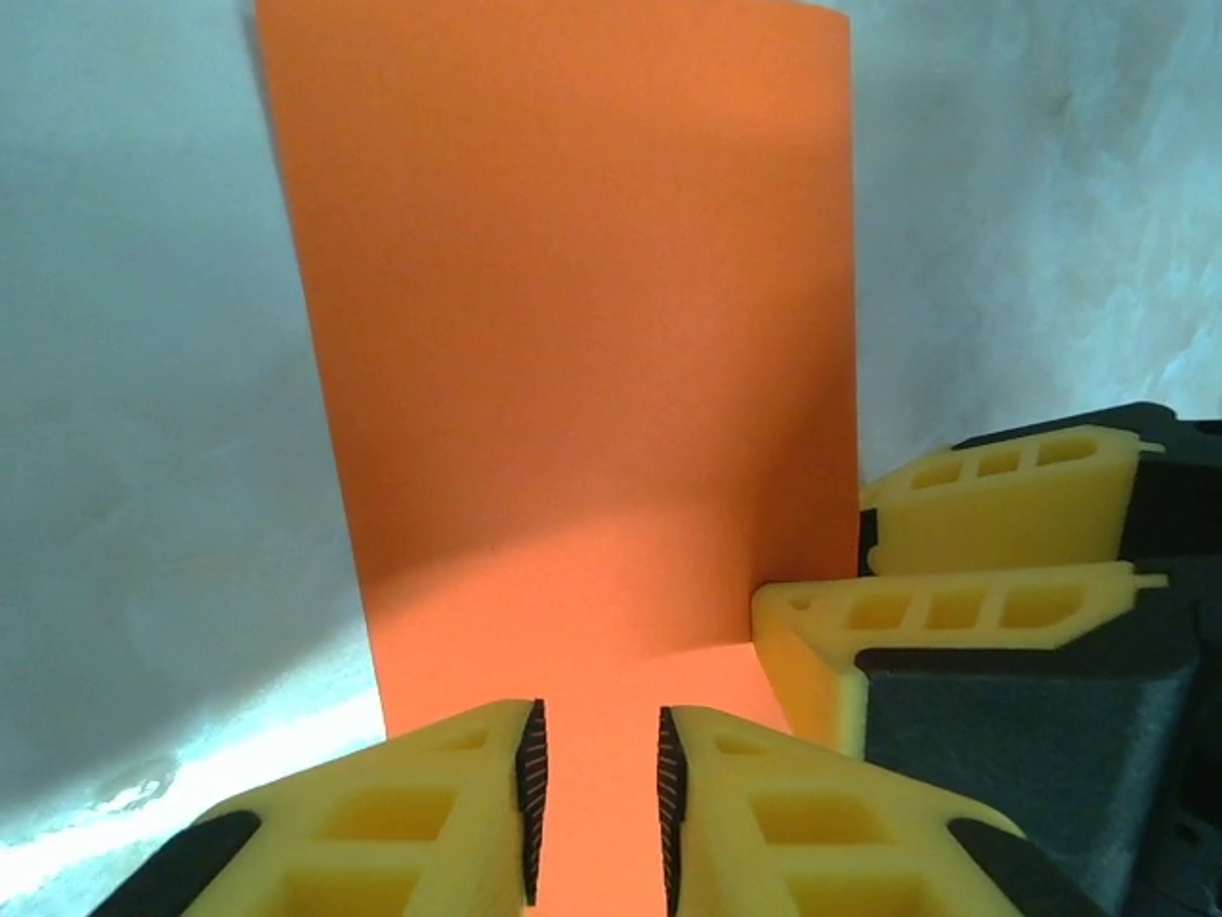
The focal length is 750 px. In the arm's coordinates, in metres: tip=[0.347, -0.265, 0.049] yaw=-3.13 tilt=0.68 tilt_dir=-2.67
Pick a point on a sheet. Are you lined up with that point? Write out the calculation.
Sheet: pixel (573, 344)
Spot straight below the gripper: (483, 649)
Error right in the picture ~ 0.017 m
Error up in the picture ~ 0.049 m
Picture right, in the arm's axes = (cos(yaw), sin(yaw)) = (cos(-3.13), sin(-3.13)) = (-1.000, -0.012)
Picture up, in the arm's axes = (-sin(yaw), cos(yaw)) = (0.012, -1.000)
Move = error right * picture right + error up * picture up = 0.017 * (-1.000, -0.012) + 0.049 * (0.012, -1.000) = (-0.016, -0.049) m
Target = tip + move = (0.347, -0.265) + (-0.016, -0.049) = (0.331, -0.314) m
Length of the move = sqrt((-0.016)**2 + (-0.049)**2) = 0.052 m
Lined up (within 0.02 m)? 0.052 >= 0.02, so no
